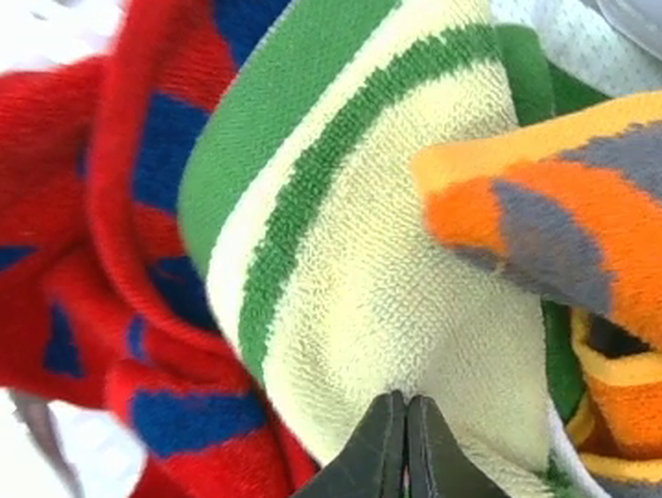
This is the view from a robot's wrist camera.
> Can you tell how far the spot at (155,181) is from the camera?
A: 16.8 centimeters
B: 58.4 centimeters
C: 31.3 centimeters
A
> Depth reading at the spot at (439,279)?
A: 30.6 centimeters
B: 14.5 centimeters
B
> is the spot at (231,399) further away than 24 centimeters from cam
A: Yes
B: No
B
